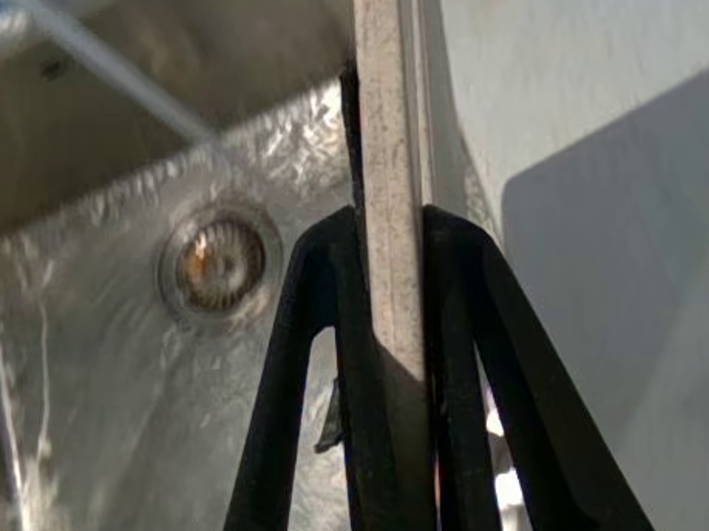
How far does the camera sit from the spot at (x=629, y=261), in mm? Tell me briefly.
The spot at (x=629, y=261) lies at roughly 516 millimeters from the camera.
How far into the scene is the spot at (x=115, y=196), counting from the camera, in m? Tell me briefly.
In this image, the depth of the spot at (x=115, y=196) is roughly 0.940 meters.
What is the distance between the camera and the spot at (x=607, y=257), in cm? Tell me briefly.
From where the picture was taken, the spot at (x=607, y=257) is about 52.0 centimeters away.
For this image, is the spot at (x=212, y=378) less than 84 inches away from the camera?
Yes
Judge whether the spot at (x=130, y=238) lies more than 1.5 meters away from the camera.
No
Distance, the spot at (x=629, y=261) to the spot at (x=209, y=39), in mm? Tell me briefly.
The distance of the spot at (x=629, y=261) from the spot at (x=209, y=39) is about 407 millimeters.
